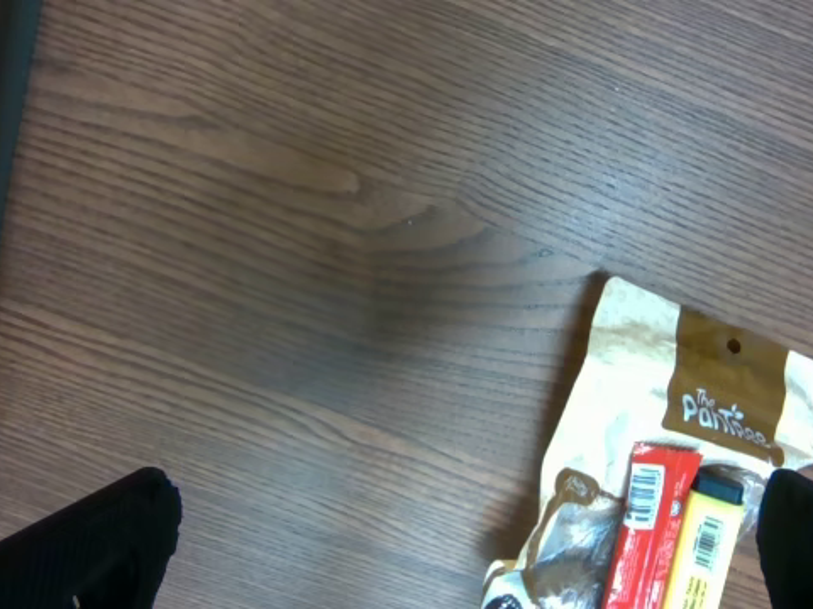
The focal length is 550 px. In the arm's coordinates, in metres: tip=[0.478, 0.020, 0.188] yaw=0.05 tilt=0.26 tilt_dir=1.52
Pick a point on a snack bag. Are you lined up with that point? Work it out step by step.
Snack bag: at (690, 386)
Going straight down, the gripper lands at: (445, 299)
Gap right in the picture ≈ 0.116 m
Gap up in the picture ≈ -0.035 m
Picture right, in the arm's axes = (cos(yaw), sin(yaw)) = (cos(0.05), sin(0.05)) = (0.999, 0.050)
Picture up, in the arm's axes = (-sin(yaw), cos(yaw)) = (-0.050, 0.999)
Move = gap right × picture right + gap up × picture up = 0.116 × (0.999, 0.050) + (-0.035) × (-0.050, 0.999) = (0.118, -0.029) m
Target = tip + move = (0.478, 0.020) + (0.118, -0.029) = (0.596, -0.009) m
Length of the move = √(0.118² + (-0.029)²) = 0.122 m
Lined up (within 0.02 m)? 0.122 ≥ 0.02, so no
